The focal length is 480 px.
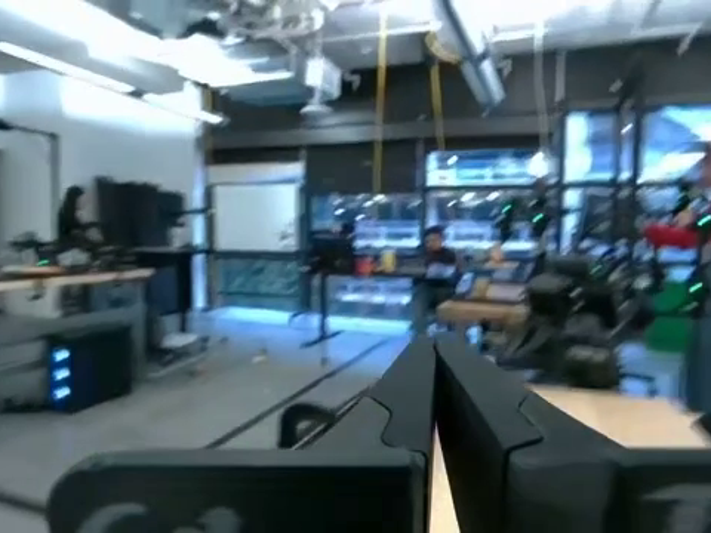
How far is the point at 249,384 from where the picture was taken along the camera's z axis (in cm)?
361.2

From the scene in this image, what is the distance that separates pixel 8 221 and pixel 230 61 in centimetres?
238.2

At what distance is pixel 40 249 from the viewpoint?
3747mm

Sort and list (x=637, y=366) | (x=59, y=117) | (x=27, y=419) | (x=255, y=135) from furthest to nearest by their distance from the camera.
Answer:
(x=255, y=135) → (x=59, y=117) → (x=637, y=366) → (x=27, y=419)

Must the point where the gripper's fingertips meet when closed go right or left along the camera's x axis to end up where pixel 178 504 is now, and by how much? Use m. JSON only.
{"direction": "left", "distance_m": 0.031}

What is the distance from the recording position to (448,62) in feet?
16.546

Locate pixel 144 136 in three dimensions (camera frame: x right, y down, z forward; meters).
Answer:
(-2.122, -1.309, 4.989)

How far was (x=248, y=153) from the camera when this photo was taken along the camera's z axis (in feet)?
18.917

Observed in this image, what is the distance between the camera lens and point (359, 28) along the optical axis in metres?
4.532

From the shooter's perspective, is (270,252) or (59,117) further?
(270,252)

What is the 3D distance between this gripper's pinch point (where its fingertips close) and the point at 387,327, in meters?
4.764

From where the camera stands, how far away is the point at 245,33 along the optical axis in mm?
4019

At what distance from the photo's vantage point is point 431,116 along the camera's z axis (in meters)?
5.098

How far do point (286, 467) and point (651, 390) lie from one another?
11.917 ft

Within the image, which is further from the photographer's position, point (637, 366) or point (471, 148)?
point (471, 148)

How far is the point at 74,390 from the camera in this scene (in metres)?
3.031

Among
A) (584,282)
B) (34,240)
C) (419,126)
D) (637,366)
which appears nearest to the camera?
(584,282)

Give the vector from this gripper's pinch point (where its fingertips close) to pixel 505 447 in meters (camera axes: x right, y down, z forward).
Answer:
(0.002, 0.003, -0.049)

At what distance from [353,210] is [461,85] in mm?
1747

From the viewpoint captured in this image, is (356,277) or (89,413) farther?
(356,277)

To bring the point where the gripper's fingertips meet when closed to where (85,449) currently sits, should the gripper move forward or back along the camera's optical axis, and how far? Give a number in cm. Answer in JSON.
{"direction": "forward", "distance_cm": 244.8}

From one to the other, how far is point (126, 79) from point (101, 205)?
1234 millimetres

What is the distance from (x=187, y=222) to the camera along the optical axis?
4414 millimetres

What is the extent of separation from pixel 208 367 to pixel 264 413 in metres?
1.118

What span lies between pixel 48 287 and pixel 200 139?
3.084 meters

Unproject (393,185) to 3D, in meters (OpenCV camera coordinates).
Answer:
(0.419, -0.875, 5.208)

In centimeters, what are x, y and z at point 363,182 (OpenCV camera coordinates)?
(10.0, -92.3, 532.0)
